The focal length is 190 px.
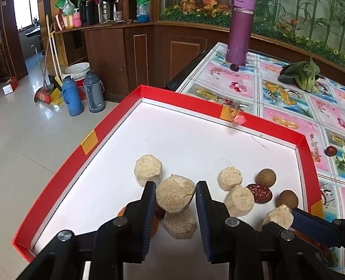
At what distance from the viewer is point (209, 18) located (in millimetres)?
1109

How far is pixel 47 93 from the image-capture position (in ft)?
5.468

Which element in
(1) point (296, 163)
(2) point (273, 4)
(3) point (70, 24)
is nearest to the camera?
(1) point (296, 163)

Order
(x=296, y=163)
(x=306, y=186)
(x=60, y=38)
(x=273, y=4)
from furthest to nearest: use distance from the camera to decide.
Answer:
(x=60, y=38) → (x=273, y=4) → (x=296, y=163) → (x=306, y=186)

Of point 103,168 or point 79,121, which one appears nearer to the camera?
point 103,168

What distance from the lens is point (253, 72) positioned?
452mm

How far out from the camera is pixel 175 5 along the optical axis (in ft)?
3.735

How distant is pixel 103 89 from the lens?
5.001ft

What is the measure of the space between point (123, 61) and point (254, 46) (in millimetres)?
997

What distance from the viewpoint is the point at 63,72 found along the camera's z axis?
1.531m

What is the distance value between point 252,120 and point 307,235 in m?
0.172

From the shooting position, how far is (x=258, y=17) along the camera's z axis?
3.344 feet

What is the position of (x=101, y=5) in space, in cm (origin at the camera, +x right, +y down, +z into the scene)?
(-63.2, -118.8, 122.8)

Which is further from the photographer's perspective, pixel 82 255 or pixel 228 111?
pixel 228 111

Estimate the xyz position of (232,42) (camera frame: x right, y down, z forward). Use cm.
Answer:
(17.0, -27.5, 45.5)

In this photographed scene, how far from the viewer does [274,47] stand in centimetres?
102.6

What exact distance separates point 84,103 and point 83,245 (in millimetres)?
1759

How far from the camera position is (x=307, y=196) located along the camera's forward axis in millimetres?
170

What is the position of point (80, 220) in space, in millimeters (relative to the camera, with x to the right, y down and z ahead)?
(-85, 74, 145)

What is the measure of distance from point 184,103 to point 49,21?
1.935 metres

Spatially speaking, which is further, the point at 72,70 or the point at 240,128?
the point at 72,70

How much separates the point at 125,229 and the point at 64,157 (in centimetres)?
131.7
